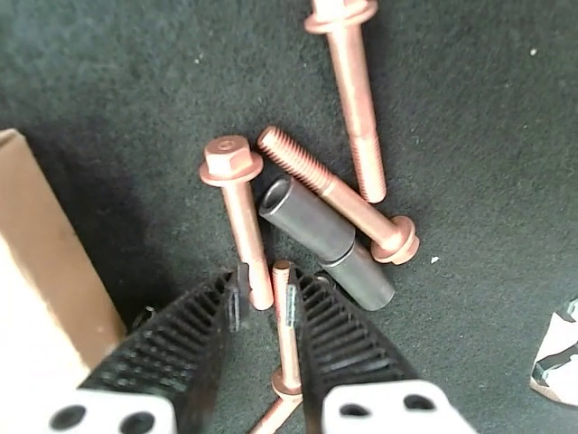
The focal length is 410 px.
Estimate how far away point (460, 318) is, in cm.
23.0
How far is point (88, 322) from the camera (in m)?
0.164
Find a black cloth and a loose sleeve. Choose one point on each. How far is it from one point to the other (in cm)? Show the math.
Black cloth: at (470, 117), depth ≈ 16.7 cm
Loose sleeve: at (306, 214), depth ≈ 16.2 cm
Gap across the image ≈ 7.7 cm
Depth gap = 16.7 - 16.2 = 0.5 cm
Total distance = sqrt(gap across the image^2 + depth gap^2) = sqrt(7.7^2 + 0.5^2) = 7.7 cm
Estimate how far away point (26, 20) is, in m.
0.126
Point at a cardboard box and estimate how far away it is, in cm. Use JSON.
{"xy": [36, 245], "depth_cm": 14.0}
